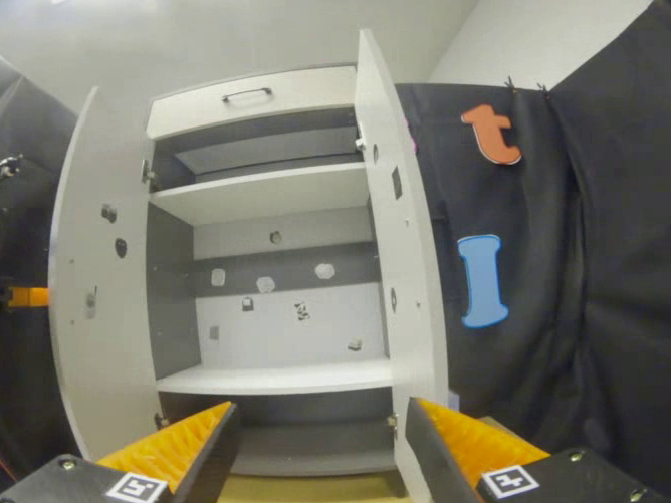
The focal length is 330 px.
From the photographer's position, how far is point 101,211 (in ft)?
1.46

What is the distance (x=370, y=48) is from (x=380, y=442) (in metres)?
0.92

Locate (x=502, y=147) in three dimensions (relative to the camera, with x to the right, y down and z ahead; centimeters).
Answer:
(59.1, -42.5, 97.2)

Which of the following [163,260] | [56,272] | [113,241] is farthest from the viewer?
[163,260]

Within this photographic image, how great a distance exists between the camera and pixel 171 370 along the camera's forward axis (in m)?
0.61

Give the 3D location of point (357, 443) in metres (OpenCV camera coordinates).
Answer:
(0.062, 0.545, 0.675)

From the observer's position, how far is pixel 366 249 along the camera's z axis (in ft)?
2.93

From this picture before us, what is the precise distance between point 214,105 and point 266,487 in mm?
1044

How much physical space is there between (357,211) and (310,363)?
1.655ft

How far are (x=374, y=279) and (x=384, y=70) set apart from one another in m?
0.64

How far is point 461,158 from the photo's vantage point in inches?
38.80

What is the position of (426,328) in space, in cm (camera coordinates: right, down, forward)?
(9.3, 8.8, 31.0)

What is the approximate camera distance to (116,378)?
0.40m

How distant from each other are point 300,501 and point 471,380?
0.64 meters

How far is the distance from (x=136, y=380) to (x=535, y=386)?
1115 mm

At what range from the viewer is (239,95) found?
0.65m

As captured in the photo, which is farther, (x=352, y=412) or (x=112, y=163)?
(x=352, y=412)

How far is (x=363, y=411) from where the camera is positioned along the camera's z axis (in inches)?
33.06

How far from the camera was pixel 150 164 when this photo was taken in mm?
628

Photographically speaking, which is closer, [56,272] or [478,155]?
[56,272]

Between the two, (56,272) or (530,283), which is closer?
(56,272)

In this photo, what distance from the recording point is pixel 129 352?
460mm

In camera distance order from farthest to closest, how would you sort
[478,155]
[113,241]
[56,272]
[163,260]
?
[478,155], [163,260], [113,241], [56,272]
